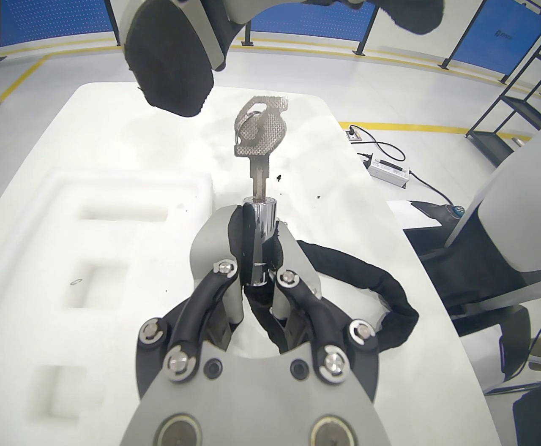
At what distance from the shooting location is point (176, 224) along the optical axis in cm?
23.4

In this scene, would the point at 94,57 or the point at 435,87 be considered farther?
the point at 435,87

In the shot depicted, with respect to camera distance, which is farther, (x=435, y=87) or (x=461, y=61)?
(x=461, y=61)

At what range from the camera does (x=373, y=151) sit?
4.689ft

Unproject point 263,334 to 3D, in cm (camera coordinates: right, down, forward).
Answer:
(0.4, 11.4, 21.2)

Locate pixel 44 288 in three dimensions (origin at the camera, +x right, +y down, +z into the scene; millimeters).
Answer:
(-205, 59, 178)

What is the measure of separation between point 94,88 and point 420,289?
0.729 meters

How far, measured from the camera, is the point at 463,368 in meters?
0.212

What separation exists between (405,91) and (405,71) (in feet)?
2.462

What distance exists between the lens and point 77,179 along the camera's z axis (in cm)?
24.5

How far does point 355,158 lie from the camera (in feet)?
1.334

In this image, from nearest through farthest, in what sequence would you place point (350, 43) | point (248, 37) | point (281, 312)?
point (281, 312), point (248, 37), point (350, 43)

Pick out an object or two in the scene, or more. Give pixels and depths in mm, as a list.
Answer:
- chrome lock cylinder [258,245]: 106 mm
- silver key [260,135]: 97 mm

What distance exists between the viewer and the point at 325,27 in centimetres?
241.9

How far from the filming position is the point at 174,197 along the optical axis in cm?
25.5

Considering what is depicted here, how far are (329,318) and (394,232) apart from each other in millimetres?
307

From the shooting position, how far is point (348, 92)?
6.280 feet

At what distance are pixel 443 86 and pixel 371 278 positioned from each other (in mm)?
3648
